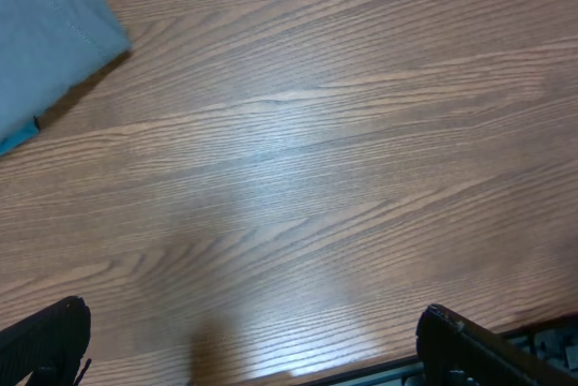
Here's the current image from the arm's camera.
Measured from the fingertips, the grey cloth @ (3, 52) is 40.5cm away.
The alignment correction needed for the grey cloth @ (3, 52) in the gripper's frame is 25.8cm left and 4.7cm up.
